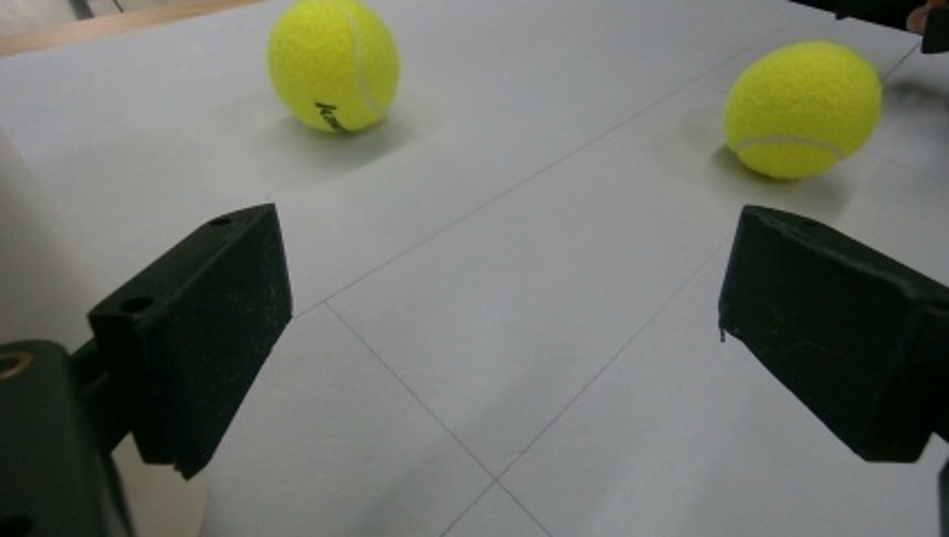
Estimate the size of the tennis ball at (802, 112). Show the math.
Physical span ≈ 6.4 cm
Endpoints: (802, 43), (802, 177)
Span in the image = 177 − 43 = 134 px
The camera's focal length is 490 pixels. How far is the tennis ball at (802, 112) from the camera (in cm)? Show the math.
Distance from the camera = focal length × physical span / span in the image = 490 × 6.4 / 134 = 23.4 cm
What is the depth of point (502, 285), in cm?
19.6
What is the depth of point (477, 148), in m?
0.263
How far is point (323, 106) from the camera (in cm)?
23.4
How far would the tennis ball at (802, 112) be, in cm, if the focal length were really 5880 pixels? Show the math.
Distance from the camera = focal length × physical span / span in the image = 5880 × 6.4 / 134 = 280.8 cm
